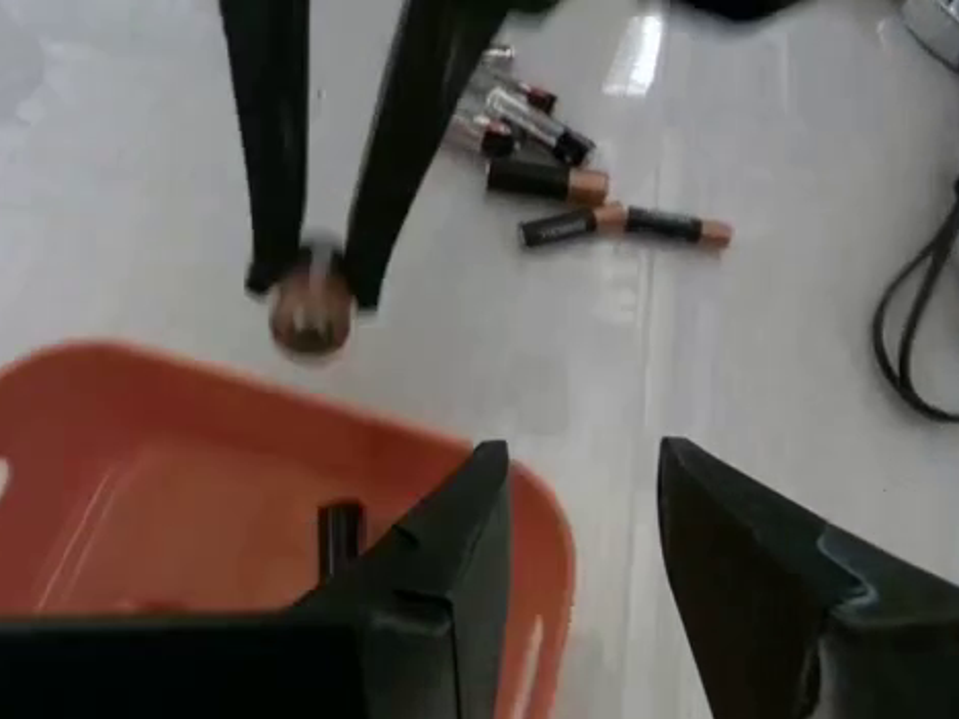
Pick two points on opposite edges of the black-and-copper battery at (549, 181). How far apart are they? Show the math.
Real size ≈ 4.7 cm
Opposite edges: (487, 173), (607, 190)
Apparent size = √((607 - 487)² + (190 - 173)²) = 121 px
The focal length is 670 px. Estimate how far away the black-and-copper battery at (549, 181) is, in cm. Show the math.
Depth = focal length × real size / apparent size = 670 × 4.7 / 121 = 26.0 cm
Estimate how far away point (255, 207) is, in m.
0.095
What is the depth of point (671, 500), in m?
0.094
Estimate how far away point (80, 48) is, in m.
0.272
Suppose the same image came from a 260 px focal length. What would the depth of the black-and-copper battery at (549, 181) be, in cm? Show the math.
Depth = focal length × real size / apparent size = 260 × 4.7 / 121 = 10.1 cm
